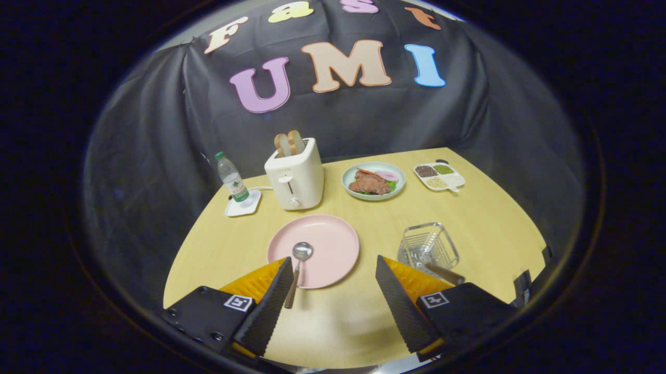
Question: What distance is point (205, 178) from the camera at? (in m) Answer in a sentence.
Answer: From the lens, point (205, 178) is about 0.756 m away.

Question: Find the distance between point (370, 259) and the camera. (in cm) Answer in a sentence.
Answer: Point (370, 259) lies at roughly 32.4 cm from the camera.

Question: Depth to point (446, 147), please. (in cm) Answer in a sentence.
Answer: Point (446, 147) sits 76.3 cm from the camera.

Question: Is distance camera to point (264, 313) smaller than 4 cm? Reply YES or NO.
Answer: NO

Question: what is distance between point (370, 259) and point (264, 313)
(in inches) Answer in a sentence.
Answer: The direct distance between point (370, 259) and point (264, 313) works out to 11.5 in.

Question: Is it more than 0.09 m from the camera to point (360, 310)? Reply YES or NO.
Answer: YES

